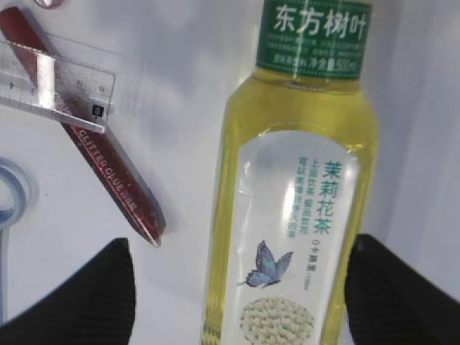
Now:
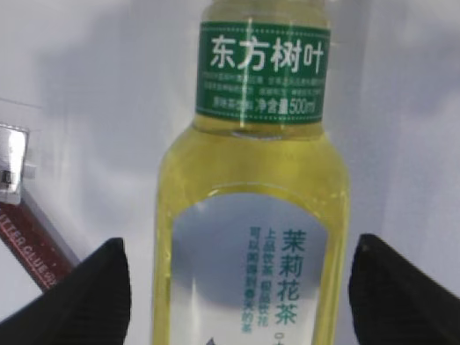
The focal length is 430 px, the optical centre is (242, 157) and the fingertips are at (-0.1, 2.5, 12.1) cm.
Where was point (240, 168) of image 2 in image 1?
[291, 112]
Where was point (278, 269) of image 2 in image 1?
[318, 191]
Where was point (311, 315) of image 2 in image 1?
[342, 229]
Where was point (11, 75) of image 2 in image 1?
[102, 25]
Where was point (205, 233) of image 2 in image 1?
[263, 160]
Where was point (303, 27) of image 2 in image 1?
[351, 2]
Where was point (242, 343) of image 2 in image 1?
[287, 245]
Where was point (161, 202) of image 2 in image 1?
[227, 135]
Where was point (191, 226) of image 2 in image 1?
[251, 154]
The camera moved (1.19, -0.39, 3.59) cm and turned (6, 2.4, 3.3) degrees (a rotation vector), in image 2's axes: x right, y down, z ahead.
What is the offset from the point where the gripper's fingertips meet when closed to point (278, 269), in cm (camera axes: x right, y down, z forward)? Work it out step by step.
Match in image 1: (318, 191)
Lens distortion: small
With the camera's turn undone = (318, 191) rotated by (-6, -2.4, -3.3) degrees = (304, 232)
Shift in y = 232 - 269 = -37 px
Pixels from centre = 232 - 157 = 75 px
Depth = (focal length · move down - pixels from centre · move ahead) / shift = (430 · (-0.39) - 75 · 3.59) / (-37) = (-167.7 - 269.25) / (-37) = -436.95 / (-37) = 11.8 cm
Right of the camera = (x - centre x) · depth / focal length = (278 - 242) · 11.8 / 430 = 1.0 cm
Down from the camera = (y - centre y) · depth / focal length = (269 - 157) · 11.8 / 430 = 3.1 cm
From the fingertips = (right, down, depth) - fingertips = (1.0, 3.1, 11.8) - (-0.1, 2.5, 12.1) = (1.1, 0.6, -0.3) cm
Between the fingers? yes
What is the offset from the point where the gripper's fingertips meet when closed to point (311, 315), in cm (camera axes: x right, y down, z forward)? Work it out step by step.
Match in image 1: (342, 229)
Lens distortion: small
With the camera's turn undone = (342, 229) rotated by (-6, -2.4, -3.3) degrees = (331, 270)
Shift in y = 270 - 315 = -45 px
Pixels from centre = 270 - 157 = 113 px
Depth = (focal length · move down - pixels from centre · move ahead) / shift = (430 · (-0.39) - 113 · 3.59) / (-45) = (-167.7 - 405.67) / (-45) = -573.37 / (-45) = 12.7 cm
Right of the camera = (x - centre x) · depth / focal length = (311 - 242) · 12.7 / 430 = 2.0 cm
Down from the camera = (y - centre y) · depth / focal length = (315 - 157) · 12.7 / 430 = 4.7 cm
From the fingertips = (right, down, depth) - fingertips = (2.0, 4.7, 12.7) - (-0.1, 2.5, 12.1) = (2.1, 2.2, 0.6) cm
Between the fingers? no
